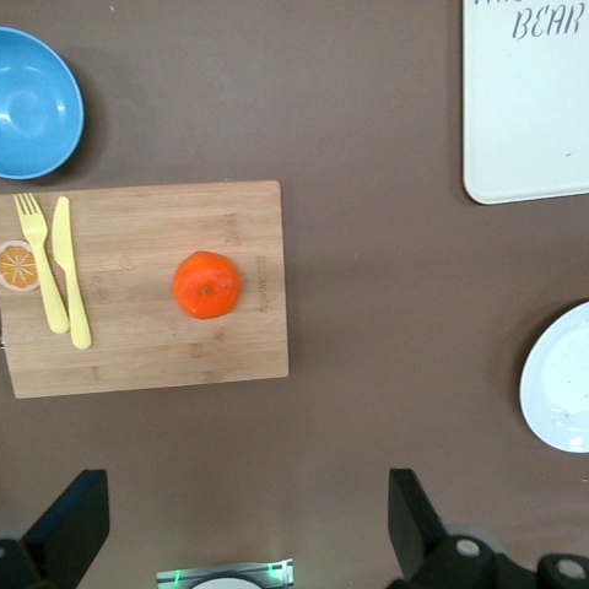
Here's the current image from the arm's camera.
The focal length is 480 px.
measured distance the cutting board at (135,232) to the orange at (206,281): 10.8 cm
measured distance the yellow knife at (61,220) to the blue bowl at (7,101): 12.7 cm
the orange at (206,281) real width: 7.0 cm
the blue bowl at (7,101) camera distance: 47.9 cm
